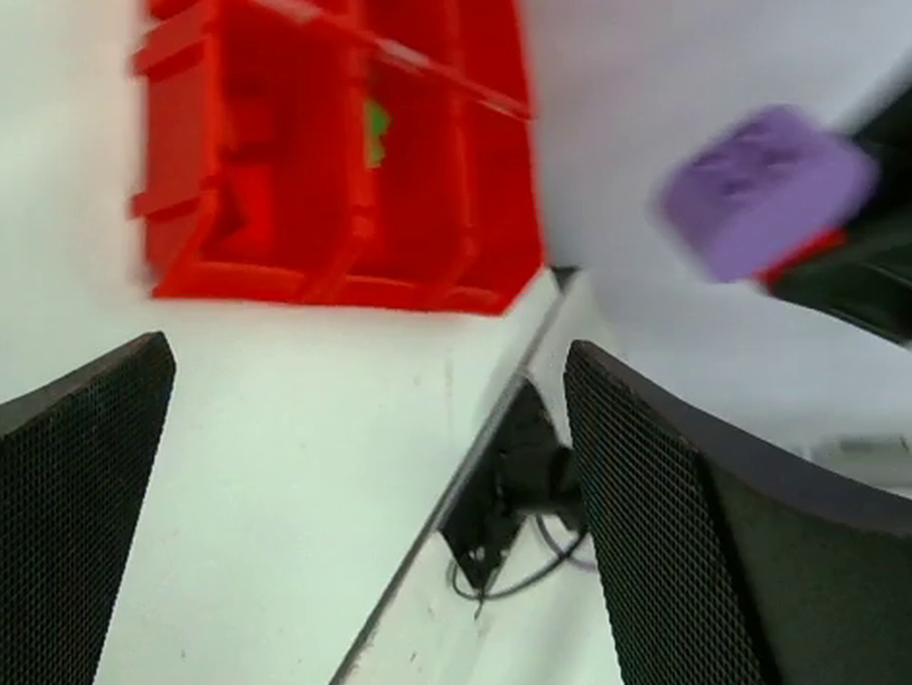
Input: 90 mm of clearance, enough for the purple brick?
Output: yes
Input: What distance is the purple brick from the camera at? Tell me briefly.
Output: 238 mm.
